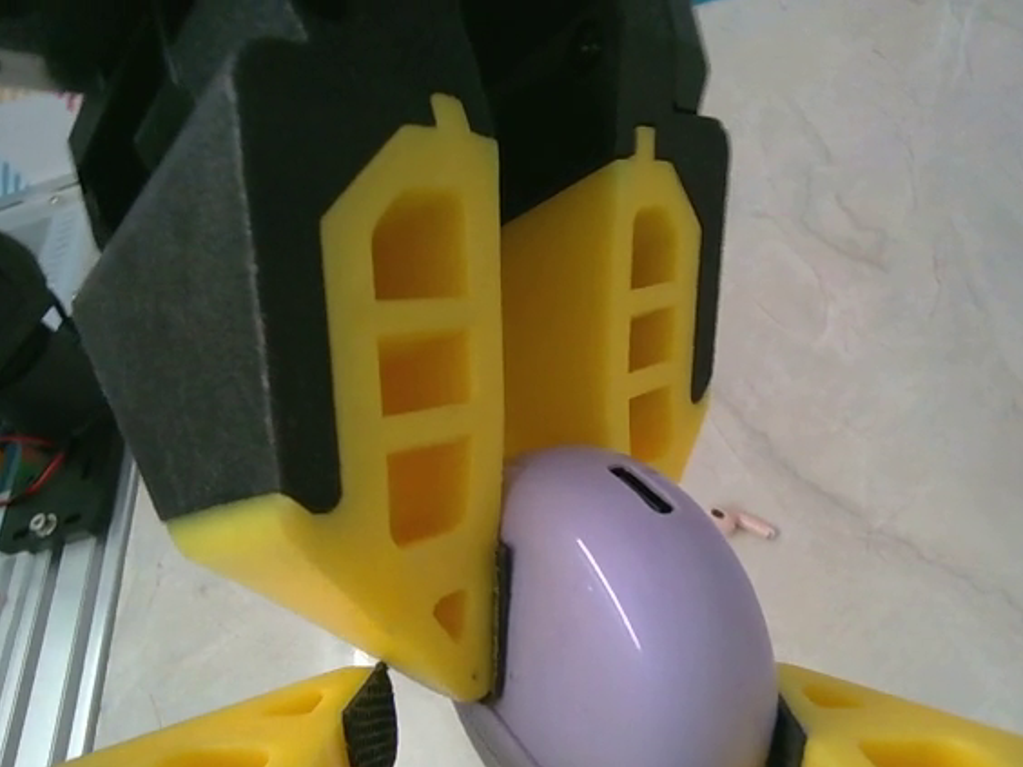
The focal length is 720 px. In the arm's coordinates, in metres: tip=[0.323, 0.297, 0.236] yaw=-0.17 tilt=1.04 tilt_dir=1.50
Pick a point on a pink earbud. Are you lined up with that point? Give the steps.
Pink earbud: pixel (751, 526)
Spot straight below the gripper: (561, 704)
Gap right in the image ~ 0.054 m
Gap up in the image ~ 0.124 m
Image right, in the arm's axes = (cos(yaw), sin(yaw)) = (cos(-0.17), sin(-0.17)) = (0.986, -0.169)
Image up, in the arm's axes = (-sin(yaw), cos(yaw)) = (0.169, 0.986)
Move = gap right * image right + gap up * image up = 0.054 * (0.986, -0.169) + 0.124 * (0.169, 0.986) = (0.074, 0.113) m
New position = tip + move = (0.323, 0.297) + (0.074, 0.113) = (0.397, 0.410) m
Distance to move = sqrt(0.074**2 + 0.113**2) = 0.135 m
Lined up (within 0.02 m)? 0.135 >= 0.02, so no
